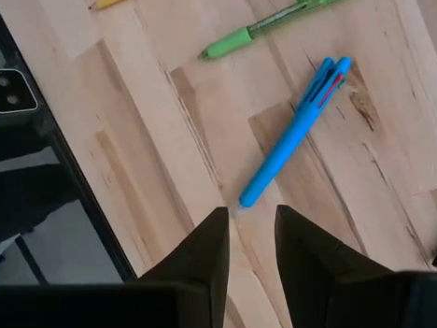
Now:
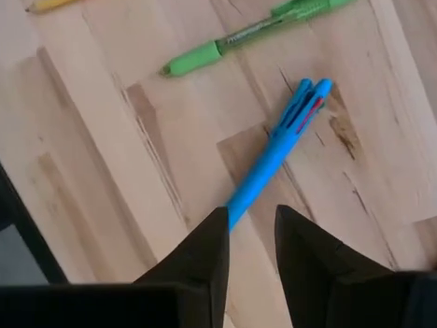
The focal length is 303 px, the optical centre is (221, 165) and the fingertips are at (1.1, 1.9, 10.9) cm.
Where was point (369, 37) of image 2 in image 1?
[386, 17]
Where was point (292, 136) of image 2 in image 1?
[314, 110]
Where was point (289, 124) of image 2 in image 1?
[312, 99]
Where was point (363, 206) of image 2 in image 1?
[382, 175]
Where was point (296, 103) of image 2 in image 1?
[318, 80]
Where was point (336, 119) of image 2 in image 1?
[356, 94]
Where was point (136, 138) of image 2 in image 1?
[178, 116]
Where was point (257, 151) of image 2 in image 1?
[283, 125]
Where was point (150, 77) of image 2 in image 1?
[190, 61]
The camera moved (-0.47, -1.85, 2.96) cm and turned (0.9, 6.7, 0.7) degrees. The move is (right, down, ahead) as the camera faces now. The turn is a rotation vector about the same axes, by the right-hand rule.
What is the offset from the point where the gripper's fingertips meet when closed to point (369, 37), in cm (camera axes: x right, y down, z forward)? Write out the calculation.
Same point in image 1: (386, 17)
Lens distortion: small
Without the rotation = (386, 17) rotated by (-0.9, -6.7, -0.7) degrees = (340, 29)
Parallax in x = 340 − 369 = -29 px
Pixels from centre = 340 − 221 = 119 px
Depth = (focal length × move right − pixels from centre × move ahead) ÷ parallax = (303 × (-0.47) − 119 × 2.96) ÷ (-29) = (-142.41 − 352.24) ÷ (-29) = -494.65 ÷ (-29) = 17.1 cm
Right of the camera ≈ 8.4 cm
Down from the camera ≈ -7.3 cm
Offset = (right, down, depth) − fingertips = (8.4, -7.3, 17.1) − (1.1, 1.9, 10.9) = (7.3, -9.2, 6.2) cm
Is that point where the fingertips would close? no
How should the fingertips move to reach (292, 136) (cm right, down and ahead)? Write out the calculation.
Same point in image 1: (314, 110)
Lens distortion: small
Without the rotation = (314, 110) rotated by (-0.9, -6.7, -0.7) degrees = (276, 115)
Parallax in y = 115 − 136 = -21 px
Pixels from centre = 115 − 165 = -50 px
Depth = (focal length × move down − pixels from centre × move ahead) ÷ parallax = (303 × (-1.85) − (-50) × 2.96) ÷ (-21) = (-560.55 − (-148)) ÷ (-21) = -412.55 ÷ (-21) = 19.6 cm
Right of the camera = (x − centre x) × depth ÷ focal length = (292 − 221) × 19.6 ÷ 303 = 4.6 cm
Down from the camera = (y − centre y) × depth ÷ focal length = (136 − 165) × 19.6 ÷ 303 = -1.9 cm
Offset = (right, down, depth) − fingertips = (4.6, -1.9, 19.6) − (1.1, 1.9, 10.9) = (3.5, -3.8, 8.7) cm
Is that point where the fingertips would close? no
